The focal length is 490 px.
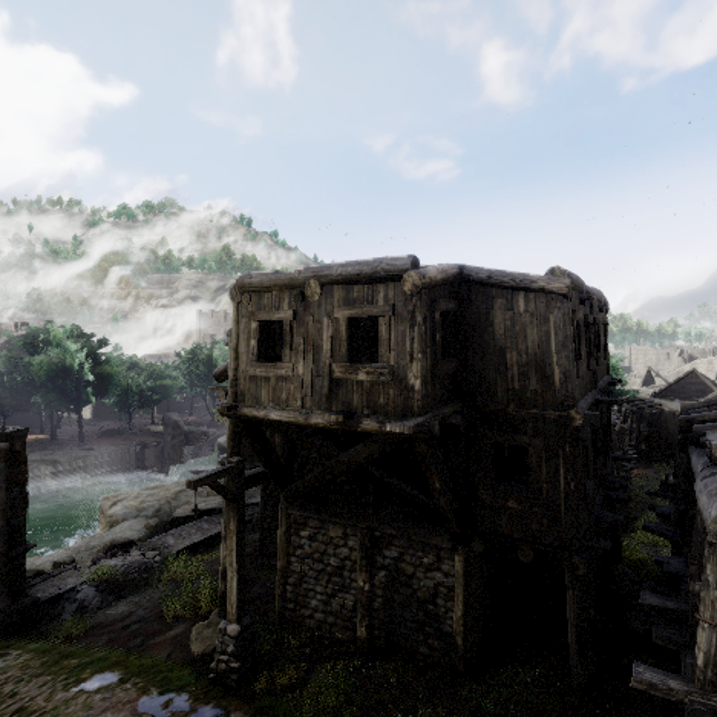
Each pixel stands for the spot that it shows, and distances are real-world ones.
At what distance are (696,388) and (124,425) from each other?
2759 inches

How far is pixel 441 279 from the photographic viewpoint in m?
9.83

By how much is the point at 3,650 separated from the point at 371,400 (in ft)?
40.5

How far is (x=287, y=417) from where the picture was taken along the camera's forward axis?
1042 centimetres

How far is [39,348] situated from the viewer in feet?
173

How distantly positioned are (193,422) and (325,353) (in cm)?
6680

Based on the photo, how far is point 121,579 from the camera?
18138mm

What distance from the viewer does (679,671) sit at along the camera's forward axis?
10380 mm

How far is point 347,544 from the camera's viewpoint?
485 inches

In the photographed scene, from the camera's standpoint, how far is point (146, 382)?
206 ft

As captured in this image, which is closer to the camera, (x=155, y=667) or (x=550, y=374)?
(x=550, y=374)

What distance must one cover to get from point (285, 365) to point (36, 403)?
57455 mm

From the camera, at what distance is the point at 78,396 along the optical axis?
53.1 meters

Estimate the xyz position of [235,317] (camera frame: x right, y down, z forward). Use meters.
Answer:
(-2.83, -0.96, 11.30)

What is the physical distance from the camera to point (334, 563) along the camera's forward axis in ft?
40.8

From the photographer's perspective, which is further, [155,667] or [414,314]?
[155,667]

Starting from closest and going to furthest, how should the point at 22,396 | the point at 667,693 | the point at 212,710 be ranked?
the point at 667,693 < the point at 212,710 < the point at 22,396

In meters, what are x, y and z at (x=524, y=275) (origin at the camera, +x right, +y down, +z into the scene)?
(3.53, -1.79, 10.25)

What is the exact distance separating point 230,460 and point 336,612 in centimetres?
481

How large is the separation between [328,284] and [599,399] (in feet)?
23.9

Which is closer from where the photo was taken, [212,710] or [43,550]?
[212,710]

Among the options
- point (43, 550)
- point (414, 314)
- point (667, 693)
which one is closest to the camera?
point (667, 693)

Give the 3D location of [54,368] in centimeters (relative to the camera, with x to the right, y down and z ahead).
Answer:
(-3146, 89, 5156)
